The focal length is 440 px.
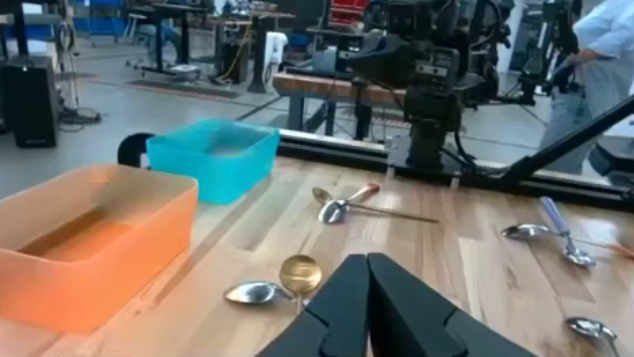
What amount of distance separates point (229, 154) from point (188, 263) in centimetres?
32.9

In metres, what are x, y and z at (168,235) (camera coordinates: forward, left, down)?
(0.410, 0.138, 0.054)

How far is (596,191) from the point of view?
70.6cm

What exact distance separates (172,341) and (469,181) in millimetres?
548

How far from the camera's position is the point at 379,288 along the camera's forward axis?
0.08m

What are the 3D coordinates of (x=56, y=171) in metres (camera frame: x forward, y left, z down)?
(2.806, 1.648, -0.045)

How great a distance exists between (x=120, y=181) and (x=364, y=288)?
464mm

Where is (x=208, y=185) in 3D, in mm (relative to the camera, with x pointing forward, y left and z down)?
(564, 137, 10)

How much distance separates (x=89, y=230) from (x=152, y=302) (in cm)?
14.8

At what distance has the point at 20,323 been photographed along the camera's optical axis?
0.33m

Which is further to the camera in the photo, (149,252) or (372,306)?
(149,252)

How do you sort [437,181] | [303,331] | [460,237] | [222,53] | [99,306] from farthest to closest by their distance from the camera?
1. [222,53]
2. [437,181]
3. [460,237]
4. [99,306]
5. [303,331]

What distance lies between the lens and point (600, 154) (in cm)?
238.0

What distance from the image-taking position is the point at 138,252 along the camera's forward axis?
1.189 feet

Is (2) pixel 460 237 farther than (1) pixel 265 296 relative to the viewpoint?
Yes

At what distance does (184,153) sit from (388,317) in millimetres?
514

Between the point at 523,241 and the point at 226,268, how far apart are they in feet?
1.23

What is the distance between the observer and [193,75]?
17.025 feet

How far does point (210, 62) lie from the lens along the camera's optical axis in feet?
17.61

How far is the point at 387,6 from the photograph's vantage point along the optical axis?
1.875 ft

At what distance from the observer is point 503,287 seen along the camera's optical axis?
442mm

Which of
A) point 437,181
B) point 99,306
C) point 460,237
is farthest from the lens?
point 437,181

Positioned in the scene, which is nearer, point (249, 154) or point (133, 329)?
point (133, 329)
